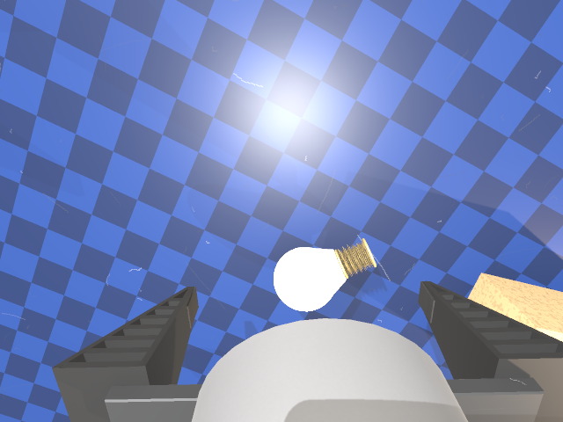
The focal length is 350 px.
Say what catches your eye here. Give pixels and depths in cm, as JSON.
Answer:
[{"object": "bulb", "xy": [317, 273], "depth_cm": 17.4}]

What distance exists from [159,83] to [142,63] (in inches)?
0.44

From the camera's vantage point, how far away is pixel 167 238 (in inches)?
7.88

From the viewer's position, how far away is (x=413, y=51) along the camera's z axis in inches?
6.51

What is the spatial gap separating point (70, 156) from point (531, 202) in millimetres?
248

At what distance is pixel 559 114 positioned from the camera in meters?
0.176

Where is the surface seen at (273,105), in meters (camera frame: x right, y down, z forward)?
(-0.004, -0.052, 0.174)

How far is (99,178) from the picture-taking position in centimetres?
18.8

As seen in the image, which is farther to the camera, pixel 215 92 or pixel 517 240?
pixel 517 240

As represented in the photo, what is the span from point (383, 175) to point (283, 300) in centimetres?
8.4

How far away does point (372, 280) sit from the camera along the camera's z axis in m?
0.210

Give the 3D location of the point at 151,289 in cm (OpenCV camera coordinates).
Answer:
(-7.8, 4.8, 21.2)

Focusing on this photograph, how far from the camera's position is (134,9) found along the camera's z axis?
0.522ft

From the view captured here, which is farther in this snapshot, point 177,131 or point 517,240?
point 517,240

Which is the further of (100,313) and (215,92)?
(100,313)

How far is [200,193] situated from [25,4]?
11.4cm

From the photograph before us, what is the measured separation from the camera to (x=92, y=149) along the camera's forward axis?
18.2 cm

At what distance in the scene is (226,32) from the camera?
0.162m
